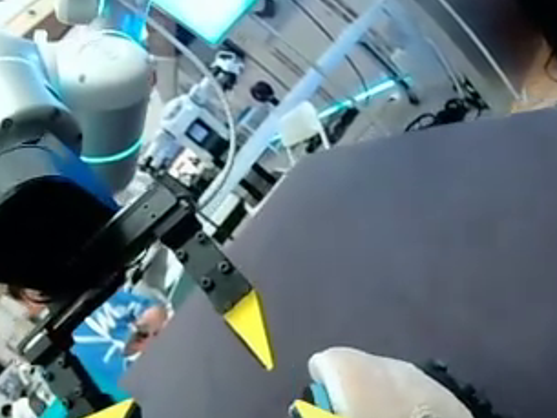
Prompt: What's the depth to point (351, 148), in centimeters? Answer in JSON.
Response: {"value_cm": 70.7}

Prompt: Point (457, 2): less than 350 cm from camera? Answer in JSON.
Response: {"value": true}

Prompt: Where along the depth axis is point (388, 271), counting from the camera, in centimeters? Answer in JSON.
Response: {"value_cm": 35.9}

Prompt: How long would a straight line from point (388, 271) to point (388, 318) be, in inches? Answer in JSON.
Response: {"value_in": 2.4}

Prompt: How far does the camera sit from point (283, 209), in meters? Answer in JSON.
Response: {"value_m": 0.799}

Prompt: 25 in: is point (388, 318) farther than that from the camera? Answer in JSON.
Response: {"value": false}

